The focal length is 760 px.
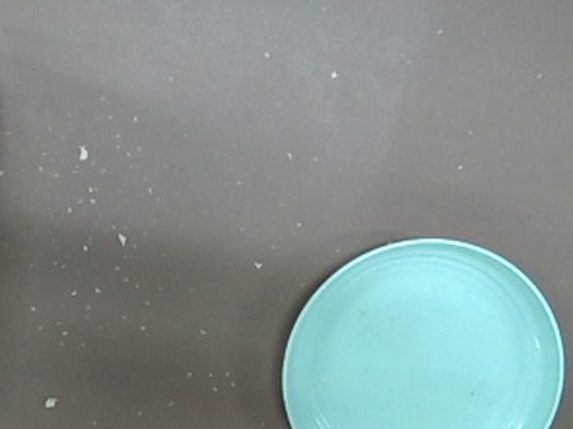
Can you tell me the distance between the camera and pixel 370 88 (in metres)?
0.53

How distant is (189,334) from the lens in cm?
54.1

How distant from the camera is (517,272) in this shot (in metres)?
0.53

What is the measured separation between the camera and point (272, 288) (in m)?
0.54

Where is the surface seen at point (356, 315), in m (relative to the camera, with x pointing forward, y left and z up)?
(0.543, -0.049, -0.073)

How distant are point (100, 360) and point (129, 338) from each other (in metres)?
0.03

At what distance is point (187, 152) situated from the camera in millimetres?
527

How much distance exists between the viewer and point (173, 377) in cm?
54.4

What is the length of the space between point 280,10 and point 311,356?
242 mm

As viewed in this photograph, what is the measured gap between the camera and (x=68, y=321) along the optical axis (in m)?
0.53

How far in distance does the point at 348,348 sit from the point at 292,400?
0.182 feet

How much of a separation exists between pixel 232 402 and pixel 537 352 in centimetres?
22.3

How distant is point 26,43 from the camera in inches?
20.07

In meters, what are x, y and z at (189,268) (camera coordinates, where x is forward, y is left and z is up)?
(0.536, 0.070, -0.039)

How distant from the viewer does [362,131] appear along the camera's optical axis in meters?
0.53

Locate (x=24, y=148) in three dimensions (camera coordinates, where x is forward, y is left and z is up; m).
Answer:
(0.517, 0.184, 0.046)

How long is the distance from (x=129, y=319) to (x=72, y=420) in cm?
8.9

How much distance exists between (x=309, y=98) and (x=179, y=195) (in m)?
0.11
